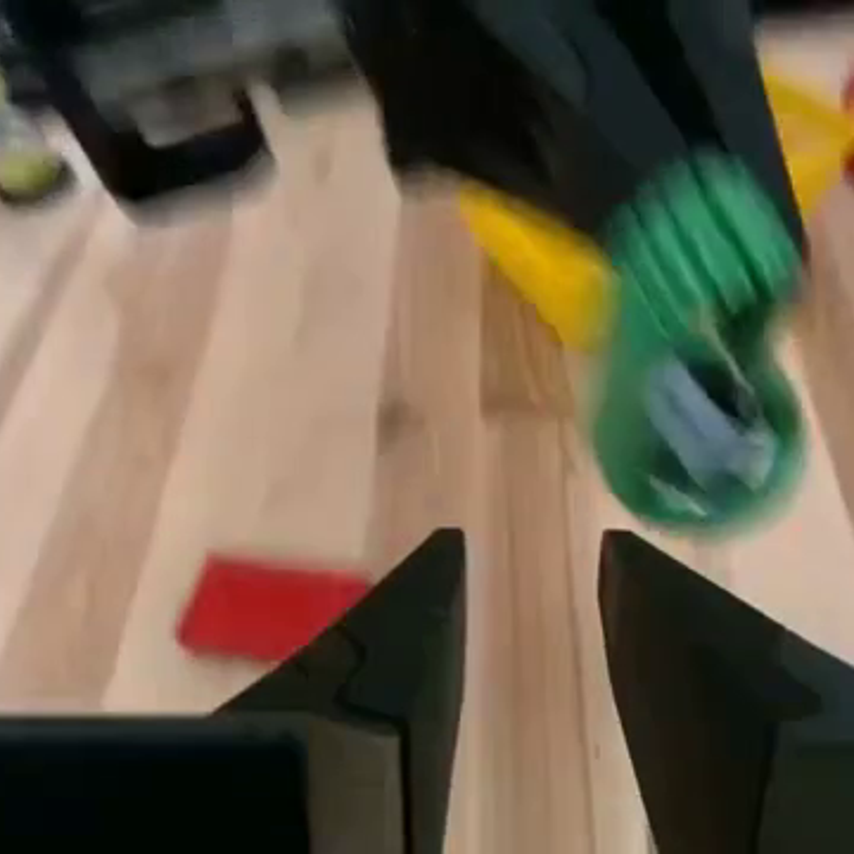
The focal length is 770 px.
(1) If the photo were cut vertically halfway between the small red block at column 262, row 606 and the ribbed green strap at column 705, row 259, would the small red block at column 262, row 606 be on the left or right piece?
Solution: left
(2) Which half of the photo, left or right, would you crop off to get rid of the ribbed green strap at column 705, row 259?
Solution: right
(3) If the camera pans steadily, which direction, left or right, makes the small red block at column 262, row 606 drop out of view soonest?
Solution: right
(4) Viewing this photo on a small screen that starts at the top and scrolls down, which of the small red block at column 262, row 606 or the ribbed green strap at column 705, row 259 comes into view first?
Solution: the ribbed green strap
